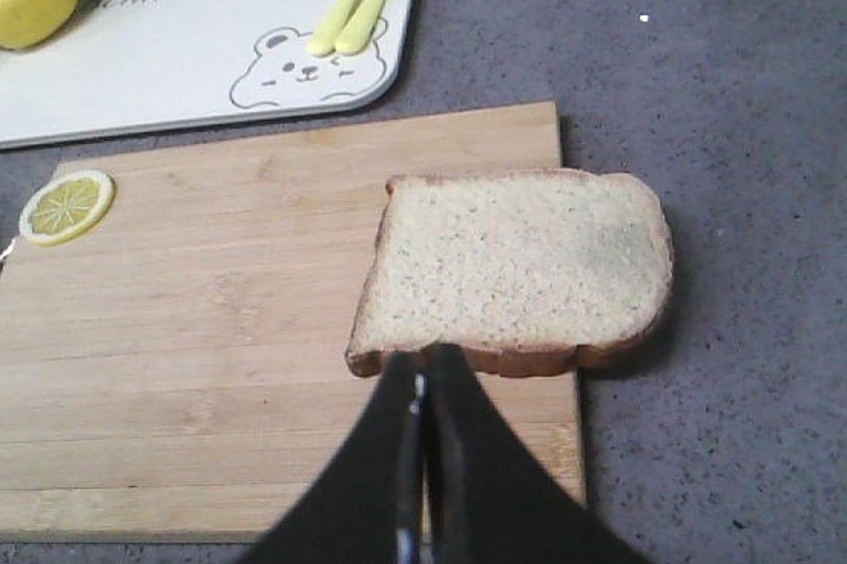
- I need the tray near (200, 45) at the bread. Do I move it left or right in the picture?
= right
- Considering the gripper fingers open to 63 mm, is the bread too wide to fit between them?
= Yes.
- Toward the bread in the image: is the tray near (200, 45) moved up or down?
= down
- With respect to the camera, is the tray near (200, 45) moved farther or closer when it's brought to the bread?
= closer
